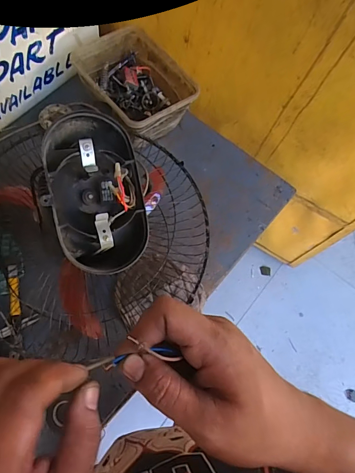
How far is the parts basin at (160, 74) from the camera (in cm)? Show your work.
Endpoints: (80, 44), (169, 133)
Real size ≈ 30.9 cm
Size in pixels = √((169 − 80)² + (133 − 44)²) = 126 px
Focal length ≈ 350 px
Depth = focal length × real size ÷ size in pixels = 350 × 30.9 ÷ 126 = 85.8 cm
